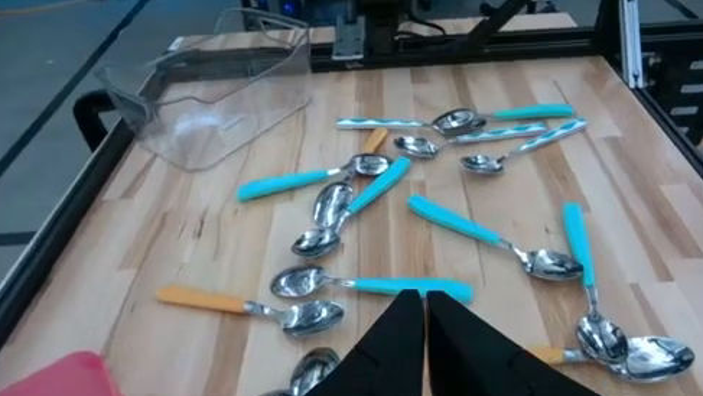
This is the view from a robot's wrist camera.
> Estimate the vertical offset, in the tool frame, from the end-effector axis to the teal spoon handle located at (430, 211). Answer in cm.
9.8 cm down.
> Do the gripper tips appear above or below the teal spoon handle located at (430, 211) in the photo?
Below.
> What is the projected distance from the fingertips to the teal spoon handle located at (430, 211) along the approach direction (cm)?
38.5 cm.
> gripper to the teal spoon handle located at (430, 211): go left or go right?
Right.
